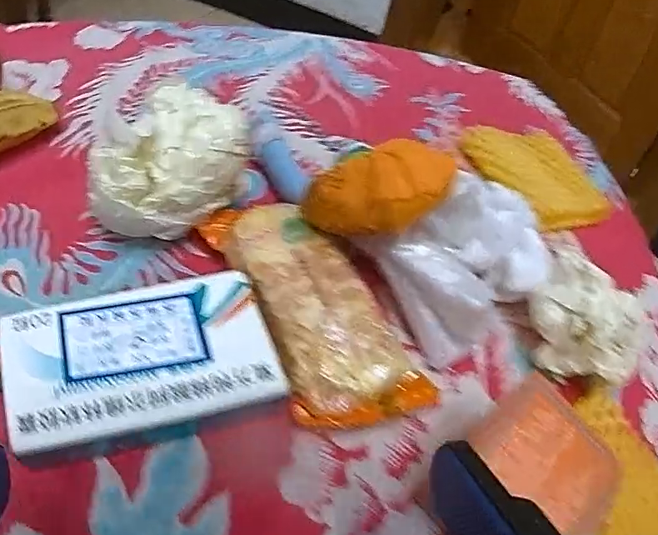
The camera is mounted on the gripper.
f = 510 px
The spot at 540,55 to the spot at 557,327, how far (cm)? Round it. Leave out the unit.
149
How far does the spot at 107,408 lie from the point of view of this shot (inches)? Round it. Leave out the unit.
5
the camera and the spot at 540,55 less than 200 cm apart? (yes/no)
Yes.
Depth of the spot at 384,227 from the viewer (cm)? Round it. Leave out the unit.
19
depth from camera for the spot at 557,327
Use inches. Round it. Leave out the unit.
8
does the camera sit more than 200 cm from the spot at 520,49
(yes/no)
No.
